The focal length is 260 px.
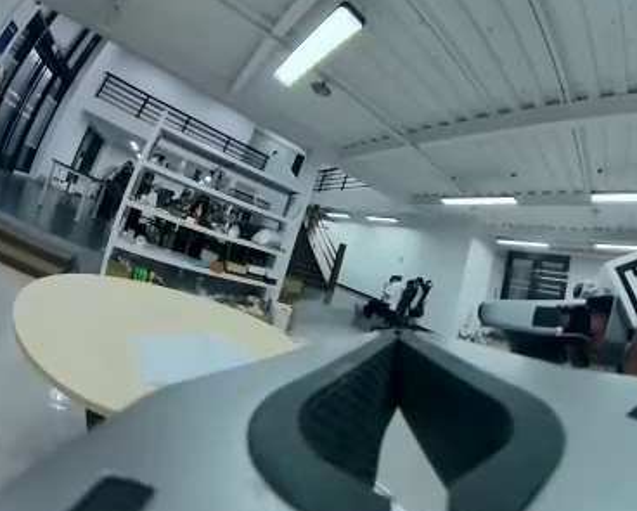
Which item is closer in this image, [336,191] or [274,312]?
[274,312]

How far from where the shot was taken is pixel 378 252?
6.691 m

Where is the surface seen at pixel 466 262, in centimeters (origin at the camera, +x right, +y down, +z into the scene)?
(302.9, 23.5, 488.0)

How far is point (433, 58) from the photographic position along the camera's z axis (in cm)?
157.9

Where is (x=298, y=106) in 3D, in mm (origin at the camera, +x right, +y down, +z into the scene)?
(-358, -1954, 3225)

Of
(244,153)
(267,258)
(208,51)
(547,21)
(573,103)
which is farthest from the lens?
(244,153)

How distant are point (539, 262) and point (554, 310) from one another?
7.377 metres

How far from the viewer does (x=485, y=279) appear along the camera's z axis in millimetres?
5381

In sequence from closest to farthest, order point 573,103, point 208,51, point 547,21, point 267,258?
point 547,21, point 573,103, point 208,51, point 267,258

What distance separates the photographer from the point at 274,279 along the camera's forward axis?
137.00 inches

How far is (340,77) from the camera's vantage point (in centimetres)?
230.7

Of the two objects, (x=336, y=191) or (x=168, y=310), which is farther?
(x=336, y=191)

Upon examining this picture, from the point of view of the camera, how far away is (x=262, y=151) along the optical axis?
919.5cm

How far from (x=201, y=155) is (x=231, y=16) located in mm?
1633

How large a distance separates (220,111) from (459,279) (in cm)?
866.2

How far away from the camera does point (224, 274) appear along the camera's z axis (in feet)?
10.258

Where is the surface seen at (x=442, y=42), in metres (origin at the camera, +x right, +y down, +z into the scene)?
(0.819, -1.573, 1.371)

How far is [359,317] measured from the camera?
4.993 m

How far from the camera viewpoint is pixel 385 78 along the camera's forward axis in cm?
207.9

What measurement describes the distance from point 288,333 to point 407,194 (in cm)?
342.2

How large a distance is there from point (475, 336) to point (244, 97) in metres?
6.079

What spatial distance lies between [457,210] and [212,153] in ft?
15.463
